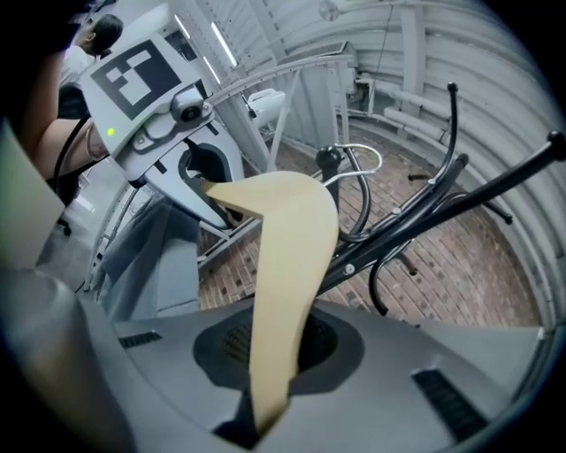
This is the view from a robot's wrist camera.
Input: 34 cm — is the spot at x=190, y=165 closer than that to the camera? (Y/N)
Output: Y
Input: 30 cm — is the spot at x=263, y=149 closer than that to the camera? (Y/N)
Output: N
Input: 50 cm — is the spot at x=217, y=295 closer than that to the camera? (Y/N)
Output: N
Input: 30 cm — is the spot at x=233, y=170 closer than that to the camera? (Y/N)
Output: Y
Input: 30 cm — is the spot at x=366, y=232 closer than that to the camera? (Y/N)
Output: Y
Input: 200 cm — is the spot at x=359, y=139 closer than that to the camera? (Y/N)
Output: Y
